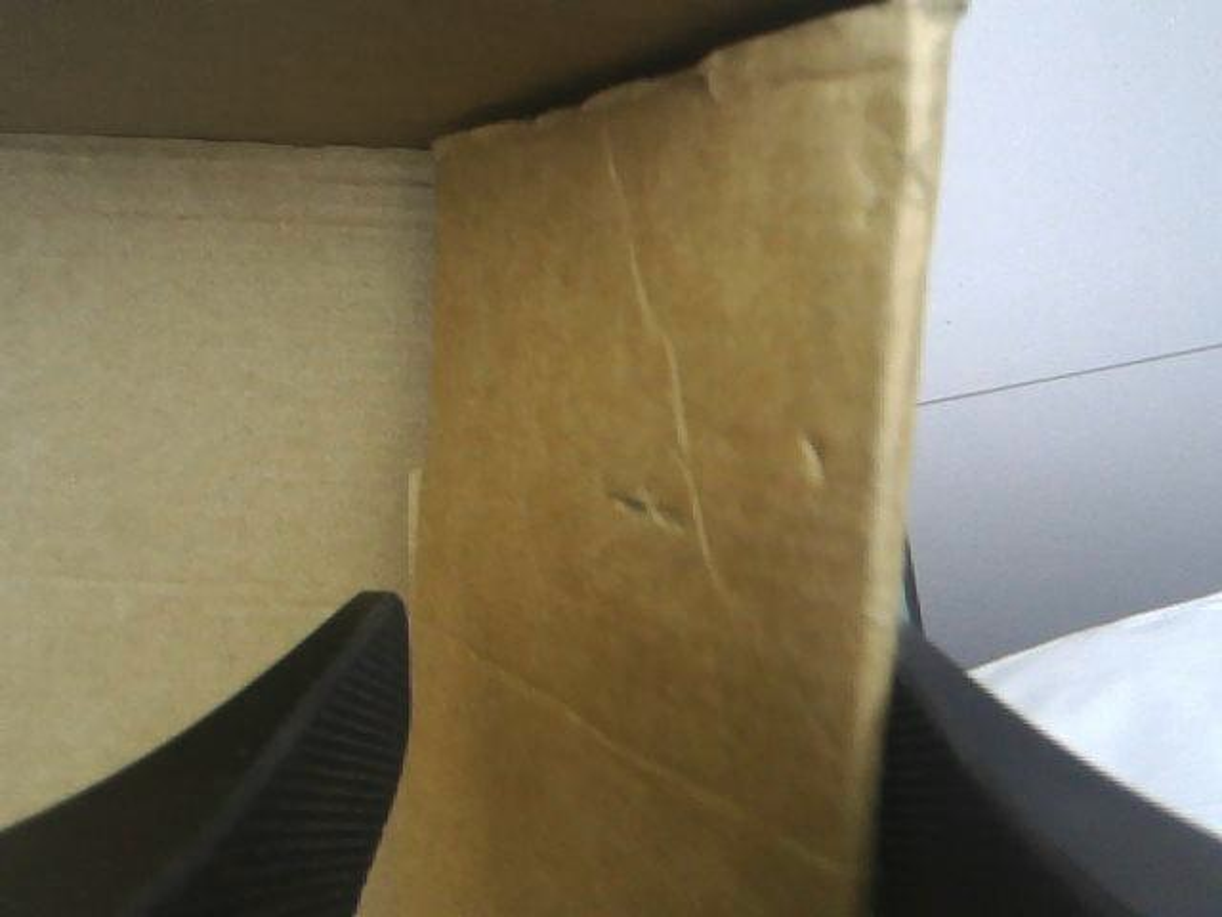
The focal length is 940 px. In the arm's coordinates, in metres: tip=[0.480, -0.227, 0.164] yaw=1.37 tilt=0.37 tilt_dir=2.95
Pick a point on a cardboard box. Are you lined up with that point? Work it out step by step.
Cardboard box: at (680, 258)
Where the gripper would land: (619, 662)
Gap right in the picture ≈ 0.006 m
Gap up in the picture ≈ 0.050 m
Picture right, in the arm's axes = (cos(yaw), sin(yaw)) = (cos(1.37), sin(1.37)) = (0.199, 0.980)
Picture up, in the arm's axes = (-sin(yaw), cos(yaw)) = (-0.980, 0.199)
Move = gap right × picture right + gap up × picture up = 0.006 × (0.199, 0.980) + 0.050 × (-0.980, 0.199) = (-0.048, 0.016) m
Target = tip + move = (0.480, -0.227) + (-0.048, 0.016) = (0.432, -0.211) m
Length of the move = √((-0.048)² + 0.016²) = 0.051 m
Lined up (within 0.02 m)? 0.051 ≥ 0.02, so no
